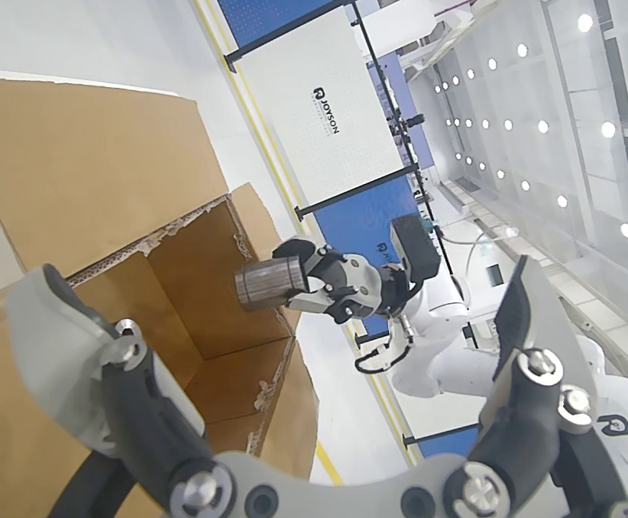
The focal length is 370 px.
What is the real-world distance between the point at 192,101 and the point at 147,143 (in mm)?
133

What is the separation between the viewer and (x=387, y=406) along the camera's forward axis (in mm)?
3748

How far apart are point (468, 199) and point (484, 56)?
2.74m

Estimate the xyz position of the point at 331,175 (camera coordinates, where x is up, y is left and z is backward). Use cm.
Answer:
(72.6, -14.9, -316.4)

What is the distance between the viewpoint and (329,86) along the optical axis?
2.90 meters

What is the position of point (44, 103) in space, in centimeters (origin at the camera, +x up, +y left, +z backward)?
(9.7, 16.9, -23.1)

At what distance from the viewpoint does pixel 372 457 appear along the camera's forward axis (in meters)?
3.04

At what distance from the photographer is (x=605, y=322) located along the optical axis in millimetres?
5171

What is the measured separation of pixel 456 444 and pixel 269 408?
416.3 cm

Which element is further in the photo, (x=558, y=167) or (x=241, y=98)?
(x=558, y=167)

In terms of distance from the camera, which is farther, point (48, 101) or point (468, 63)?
point (468, 63)

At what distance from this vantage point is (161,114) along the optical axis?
0.36 metres

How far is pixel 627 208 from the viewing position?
484.8 centimetres

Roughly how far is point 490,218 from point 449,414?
4.51 meters

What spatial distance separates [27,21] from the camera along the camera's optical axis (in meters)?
1.25

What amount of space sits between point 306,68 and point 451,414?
366.5cm

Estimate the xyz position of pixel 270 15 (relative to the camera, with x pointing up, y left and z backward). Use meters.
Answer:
(1.926, 0.347, -2.820)

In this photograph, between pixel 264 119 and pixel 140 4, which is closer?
pixel 140 4

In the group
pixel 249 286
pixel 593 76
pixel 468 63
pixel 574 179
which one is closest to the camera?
pixel 249 286

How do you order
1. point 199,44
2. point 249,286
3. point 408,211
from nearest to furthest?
point 249,286, point 199,44, point 408,211

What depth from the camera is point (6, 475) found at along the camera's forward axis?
145 mm

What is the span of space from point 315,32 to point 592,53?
4.32 metres

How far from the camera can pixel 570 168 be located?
556.9 cm
